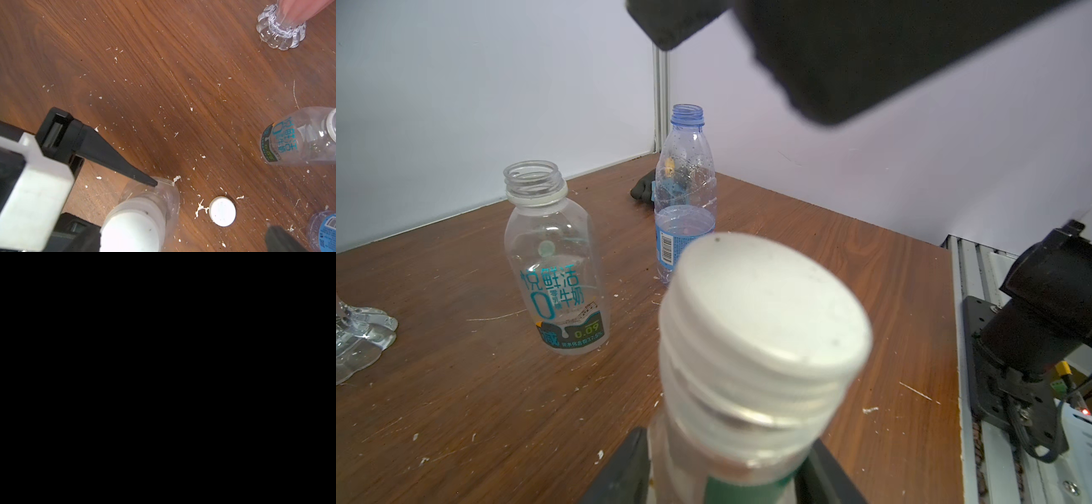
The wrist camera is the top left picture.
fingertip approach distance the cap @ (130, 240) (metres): 0.022
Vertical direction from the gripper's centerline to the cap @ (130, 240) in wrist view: down
